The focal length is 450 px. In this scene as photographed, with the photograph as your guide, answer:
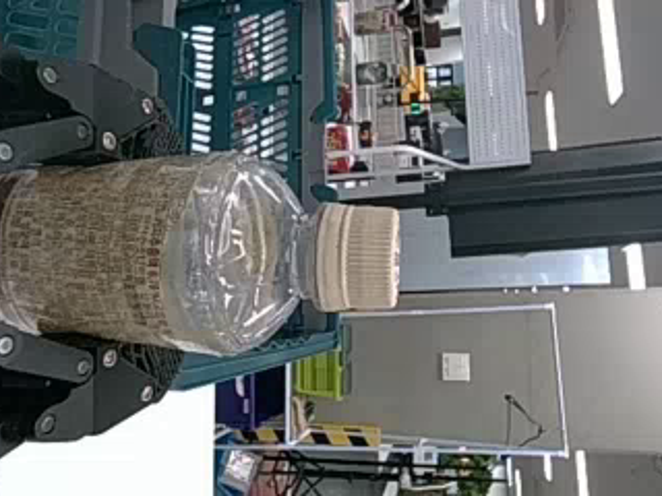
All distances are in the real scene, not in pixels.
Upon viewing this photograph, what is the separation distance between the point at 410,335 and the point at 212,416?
1.576 metres

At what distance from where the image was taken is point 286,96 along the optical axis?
537 mm

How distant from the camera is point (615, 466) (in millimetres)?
3292

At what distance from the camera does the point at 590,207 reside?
1360 millimetres

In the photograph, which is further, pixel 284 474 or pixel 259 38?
pixel 284 474

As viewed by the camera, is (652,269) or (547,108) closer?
(652,269)

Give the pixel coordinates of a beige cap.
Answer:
(358, 257)

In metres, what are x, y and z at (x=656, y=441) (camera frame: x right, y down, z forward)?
(1.362, 0.809, 1.814)

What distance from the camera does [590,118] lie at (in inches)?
178.97

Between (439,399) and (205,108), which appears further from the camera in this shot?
(439,399)

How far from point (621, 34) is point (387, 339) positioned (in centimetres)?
385.1

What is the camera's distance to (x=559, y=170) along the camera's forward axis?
4.590ft

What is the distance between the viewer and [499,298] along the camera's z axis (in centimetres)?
207.9

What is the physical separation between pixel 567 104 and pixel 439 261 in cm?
431.7

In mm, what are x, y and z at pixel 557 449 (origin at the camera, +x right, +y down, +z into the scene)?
(921, 821, 1784)

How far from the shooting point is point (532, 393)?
1.967m

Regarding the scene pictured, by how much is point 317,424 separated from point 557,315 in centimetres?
124.2

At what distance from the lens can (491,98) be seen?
150.0 centimetres
